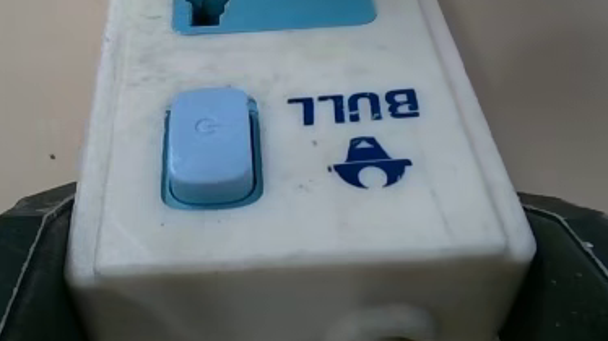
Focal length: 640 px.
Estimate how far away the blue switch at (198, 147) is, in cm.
8.2
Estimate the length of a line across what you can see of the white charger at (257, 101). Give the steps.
True span ~ 5.6 cm
Edge pixels: (99, 75), (492, 140)
Span in the image = sqrt((492 - 99)**2 + (140 - 75)**2) = 398 px
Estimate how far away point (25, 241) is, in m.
0.074
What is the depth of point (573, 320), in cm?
6.9
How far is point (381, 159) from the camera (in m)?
0.081
